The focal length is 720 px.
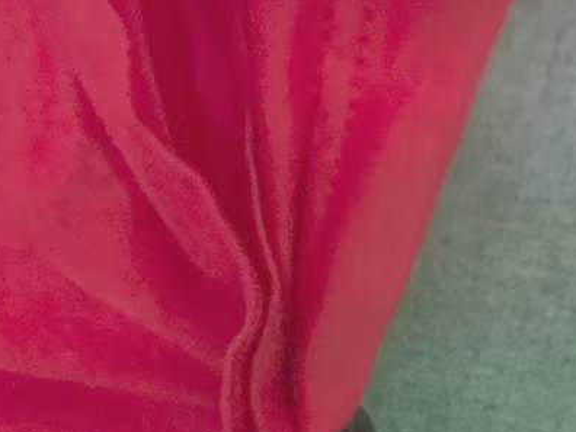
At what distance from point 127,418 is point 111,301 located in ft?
0.06

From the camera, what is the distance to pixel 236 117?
10.1cm

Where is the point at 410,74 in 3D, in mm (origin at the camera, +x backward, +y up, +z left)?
(-94, 18, -16)

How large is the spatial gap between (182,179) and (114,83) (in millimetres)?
16

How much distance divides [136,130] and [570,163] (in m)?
0.06

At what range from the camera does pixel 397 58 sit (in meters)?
0.09

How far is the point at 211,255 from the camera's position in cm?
10.3

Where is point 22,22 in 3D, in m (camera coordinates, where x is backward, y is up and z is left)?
(-0.109, 0.028, 0.039)

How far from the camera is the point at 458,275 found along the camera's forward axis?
100 mm

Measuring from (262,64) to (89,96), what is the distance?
0.087 ft

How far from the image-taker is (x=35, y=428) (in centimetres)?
11.3

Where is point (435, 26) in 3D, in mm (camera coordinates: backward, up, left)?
(-94, 24, -19)

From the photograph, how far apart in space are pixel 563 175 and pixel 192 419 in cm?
6.4

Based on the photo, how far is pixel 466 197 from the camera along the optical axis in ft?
0.33

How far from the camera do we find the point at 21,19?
10.9 cm

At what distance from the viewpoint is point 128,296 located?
0.350 ft

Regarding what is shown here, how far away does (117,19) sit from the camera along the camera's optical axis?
101mm
